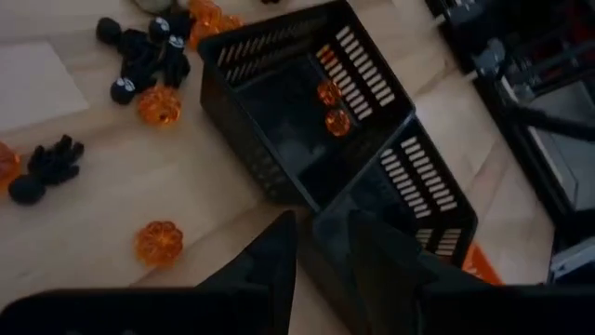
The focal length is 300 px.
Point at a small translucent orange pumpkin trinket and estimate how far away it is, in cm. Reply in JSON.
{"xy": [160, 245], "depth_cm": 15.7}
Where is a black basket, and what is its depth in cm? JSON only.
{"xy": [271, 59], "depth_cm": 23.2}
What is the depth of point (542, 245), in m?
0.470
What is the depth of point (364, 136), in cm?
26.1
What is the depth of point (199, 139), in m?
0.196
